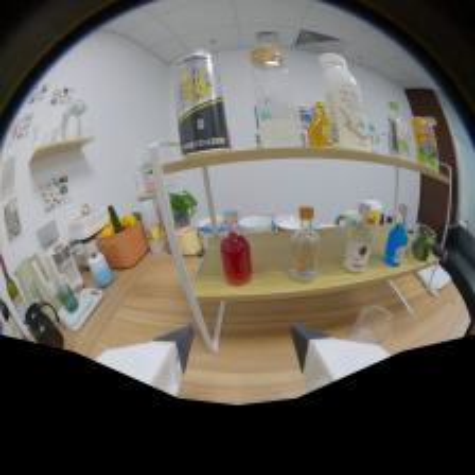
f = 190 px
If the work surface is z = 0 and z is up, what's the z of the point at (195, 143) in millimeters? 342 mm.
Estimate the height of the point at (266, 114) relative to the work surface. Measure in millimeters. 367 mm.
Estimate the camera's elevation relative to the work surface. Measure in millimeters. 319 mm.
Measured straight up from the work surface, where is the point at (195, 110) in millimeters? 379 mm.
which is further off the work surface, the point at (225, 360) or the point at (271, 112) The point at (271, 112).
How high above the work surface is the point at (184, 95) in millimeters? 402 mm.
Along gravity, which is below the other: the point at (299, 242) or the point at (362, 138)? The point at (299, 242).
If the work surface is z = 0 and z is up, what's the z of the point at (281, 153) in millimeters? 322 mm.
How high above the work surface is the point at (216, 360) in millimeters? 0 mm.
